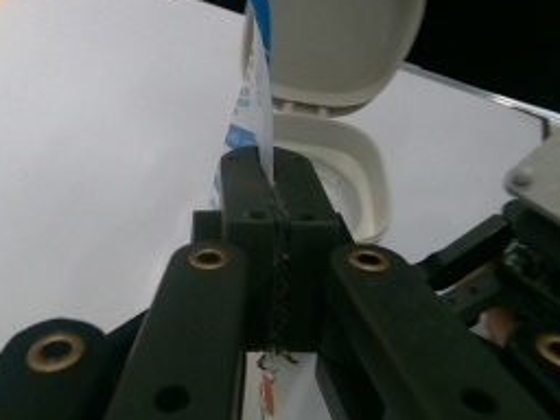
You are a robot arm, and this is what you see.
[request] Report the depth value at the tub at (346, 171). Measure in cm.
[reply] ~24.9 cm
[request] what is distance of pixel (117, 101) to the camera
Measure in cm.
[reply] ~36.4 cm
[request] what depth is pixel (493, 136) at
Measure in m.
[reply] ~0.431 m
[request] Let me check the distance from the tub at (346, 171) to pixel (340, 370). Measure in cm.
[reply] ~17.5 cm
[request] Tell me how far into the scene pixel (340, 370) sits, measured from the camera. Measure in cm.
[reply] ~8.2 cm
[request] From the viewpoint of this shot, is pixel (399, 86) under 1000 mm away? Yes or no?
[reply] yes
